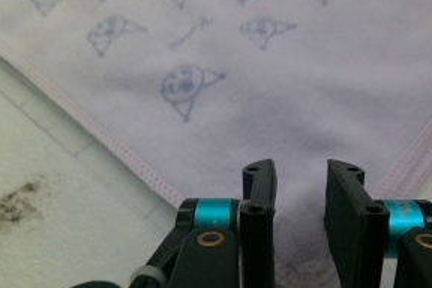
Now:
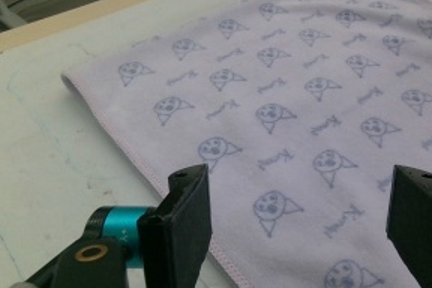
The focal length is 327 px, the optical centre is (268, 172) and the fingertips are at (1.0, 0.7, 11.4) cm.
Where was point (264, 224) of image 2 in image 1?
[97, 46]
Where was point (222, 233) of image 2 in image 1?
[50, 64]
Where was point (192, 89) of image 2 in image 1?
out of view
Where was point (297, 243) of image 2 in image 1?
[133, 58]
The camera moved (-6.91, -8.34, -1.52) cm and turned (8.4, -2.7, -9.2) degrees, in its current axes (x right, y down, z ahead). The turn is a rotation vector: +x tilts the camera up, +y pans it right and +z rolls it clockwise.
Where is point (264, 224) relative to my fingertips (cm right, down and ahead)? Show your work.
In image 1: (97, 46)
Lens distortion: small
Without the rotation = (97, 46) rotated by (-8.4, 2.7, 9.2) degrees = (141, 78)
Parallax in y = 78 - 224 = -146 px
Pixels from centre = 78 - 172 = -94 px
Depth = (focal length · move down - pixels from centre · move ahead) / parallax = (327 · (-8.34) - (-94) · (-1.52)) / (-146) = (-2727.18 - 142.88) / (-146) = -2870.06 / (-146) = 19.7 cm
Right of the camera = (x - centre x) · depth / focal length = (264 - 268) · 19.7 / 327 = -0.2 cm
Down from the camera = (y - centre y) · depth / focal length = (224 - 172) · 19.7 / 327 = 3.1 cm
Offset = (right, down, depth) - fingertips = (-0.2, 3.1, 19.7) - (1.0, 0.7, 11.4) = (-1.2, 2.4, 8.3) cm
Would the fingertips close on that exact spot? no
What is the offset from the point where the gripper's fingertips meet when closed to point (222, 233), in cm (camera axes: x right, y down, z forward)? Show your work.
In image 1: (50, 64)
Lens distortion: small
Without the rotation = (50, 64) rotated by (-8.4, 2.7, 9.2) degrees = (95, 88)
Parallax in y = 88 - 233 = -145 px
Pixels from centre = 88 - 172 = -84 px
Depth = (focal length · move down - pixels from centre · move ahead) / parallax = (327 · (-8.34) - (-84) · (-1.52)) / (-145) = (-2727.18 - 127.68) / (-145) = -2854.86 / (-145) = 19.7 cm
Right of the camera = (x - centre x) · depth / focal length = (222 - 268) · 19.7 / 327 = -2.8 cm
Down from the camera = (y - centre y) · depth / focal length = (233 - 172) · 19.7 / 327 = 3.7 cm
Offset = (right, down, depth) - fingertips = (-2.8, 3.7, 19.7) - (1.0, 0.7, 11.4) = (-3.8, 3.0, 8.3) cm
Would the fingertips close on that exact spot? no
